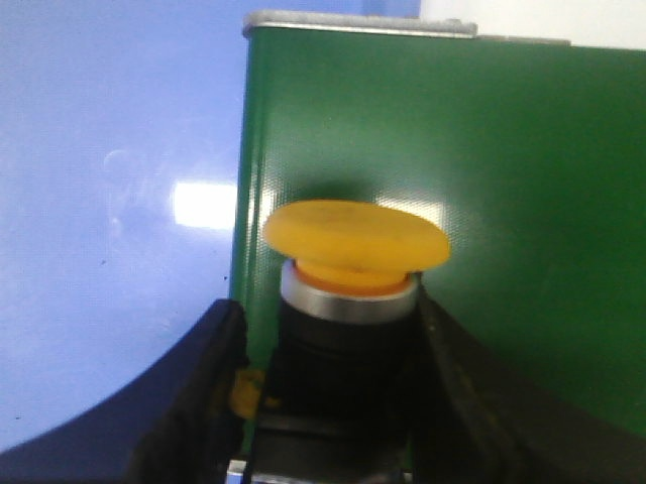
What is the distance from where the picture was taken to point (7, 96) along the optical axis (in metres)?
0.23

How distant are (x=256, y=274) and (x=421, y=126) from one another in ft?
0.25

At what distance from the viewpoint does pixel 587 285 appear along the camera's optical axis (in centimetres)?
16.7

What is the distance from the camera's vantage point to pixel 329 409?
0.10m

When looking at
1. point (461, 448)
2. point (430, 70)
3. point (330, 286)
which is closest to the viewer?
point (461, 448)

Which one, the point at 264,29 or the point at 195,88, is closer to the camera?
the point at 264,29

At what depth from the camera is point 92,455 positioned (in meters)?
0.06

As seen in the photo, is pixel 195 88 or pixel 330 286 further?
pixel 195 88

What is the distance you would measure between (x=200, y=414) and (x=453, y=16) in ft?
0.65

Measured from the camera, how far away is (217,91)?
232 mm

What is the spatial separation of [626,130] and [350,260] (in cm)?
12.1

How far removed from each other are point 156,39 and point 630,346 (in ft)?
0.75

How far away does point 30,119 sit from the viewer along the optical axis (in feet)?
0.77

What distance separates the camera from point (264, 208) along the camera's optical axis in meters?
0.17

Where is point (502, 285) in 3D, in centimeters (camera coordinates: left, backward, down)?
(-6.0, -16.8, 2.2)

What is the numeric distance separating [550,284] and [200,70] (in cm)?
17.5

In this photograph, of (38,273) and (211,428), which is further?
(38,273)

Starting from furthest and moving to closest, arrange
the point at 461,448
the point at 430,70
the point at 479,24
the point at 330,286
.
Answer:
the point at 479,24 > the point at 430,70 > the point at 330,286 > the point at 461,448

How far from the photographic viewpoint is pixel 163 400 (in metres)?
0.08

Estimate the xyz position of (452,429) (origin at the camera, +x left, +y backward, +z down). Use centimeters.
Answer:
(-2.2, -8.3, 3.5)

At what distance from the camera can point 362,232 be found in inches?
4.23

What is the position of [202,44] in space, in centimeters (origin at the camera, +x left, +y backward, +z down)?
(5.7, -23.2, -8.2)

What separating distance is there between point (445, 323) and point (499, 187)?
0.08 meters
